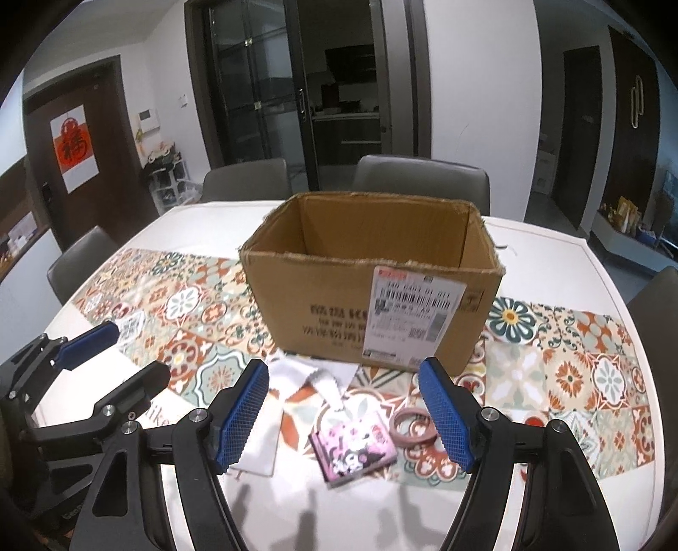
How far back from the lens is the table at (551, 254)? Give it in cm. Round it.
44cm
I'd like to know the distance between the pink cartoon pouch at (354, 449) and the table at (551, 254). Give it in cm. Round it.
55cm
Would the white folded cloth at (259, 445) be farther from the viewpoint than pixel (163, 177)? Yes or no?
No
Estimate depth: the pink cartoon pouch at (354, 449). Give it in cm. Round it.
21cm
